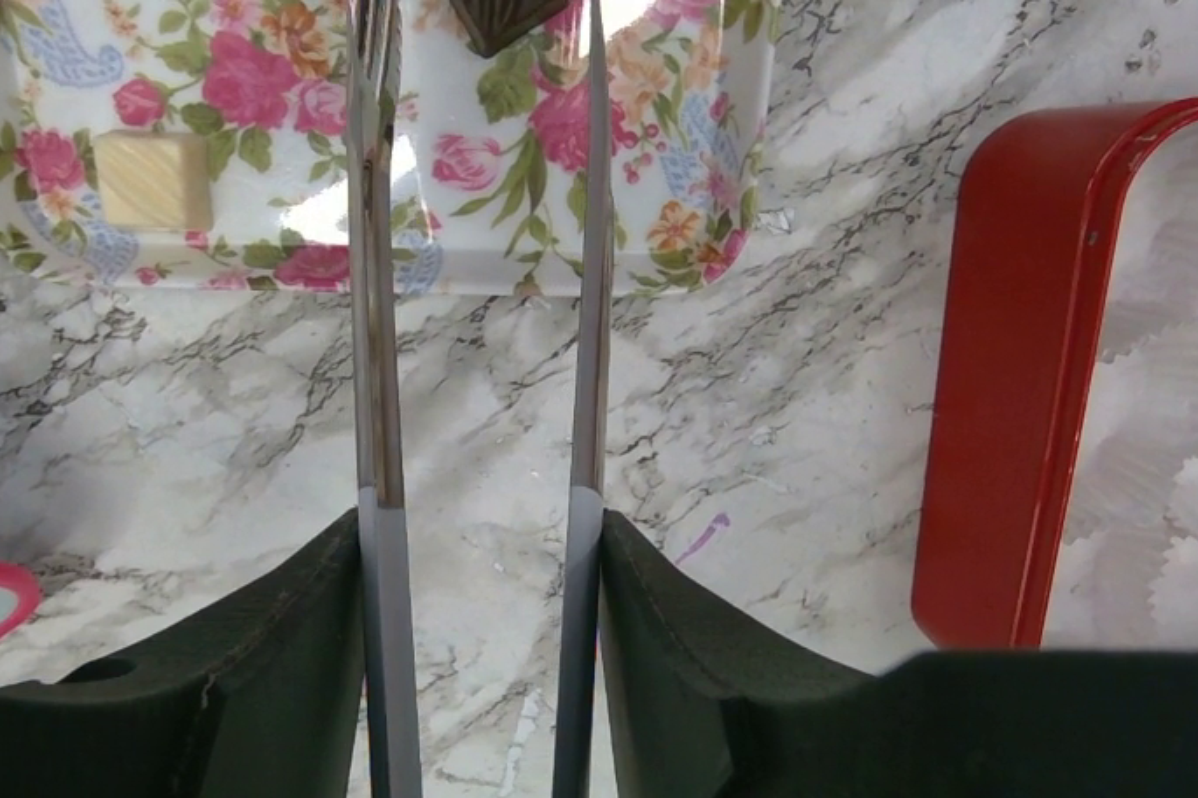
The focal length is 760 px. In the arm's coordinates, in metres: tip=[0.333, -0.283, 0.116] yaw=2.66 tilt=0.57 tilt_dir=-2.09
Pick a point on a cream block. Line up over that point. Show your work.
Cream block: pixel (151, 165)
Where the gripper would land: (488, 398)
Gap right in the image: about -0.088 m
Gap up in the image: about 0.069 m
Image right, in the arm's axes = (cos(yaw), sin(yaw)) = (cos(2.66), sin(2.66)) = (-0.886, 0.463)
Image up, in the arm's axes = (-sin(yaw), cos(yaw)) = (-0.463, -0.886)
Move = gap right * image right + gap up * image up = -0.088 * (-0.886, 0.463) + 0.069 * (-0.463, -0.886) = (0.046, -0.102) m
New position = tip + move = (0.333, -0.283) + (0.046, -0.102) = (0.379, -0.385) m
Distance to move = sqrt(0.046^2 + (-0.102)^2) = 0.112 m
Lined up already (within 0.02 m)? 0.112 >= 0.02, so no
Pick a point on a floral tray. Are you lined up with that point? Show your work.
Floral tray: pixel (69, 69)
Where the gripper would land: (488, 398)
Gap right in the image: about -0.113 m
Gap up in the image: about 0.095 m
Image right, in the arm's axes = (cos(yaw), sin(yaw)) = (cos(2.66), sin(2.66)) = (-0.886, 0.463)
Image up, in the arm's axes = (-sin(yaw), cos(yaw)) = (-0.463, -0.886)
Move = gap right * image right + gap up * image up = -0.113 * (-0.886, 0.463) + 0.095 * (-0.463, -0.886) = (0.056, -0.136) m
New position = tip + move = (0.333, -0.283) + (0.056, -0.136) = (0.389, -0.419) m
Distance to move = sqrt(0.056^2 + (-0.136)^2) = 0.147 m
Lined up (within 0.02 m)? 0.147 >= 0.02, so no
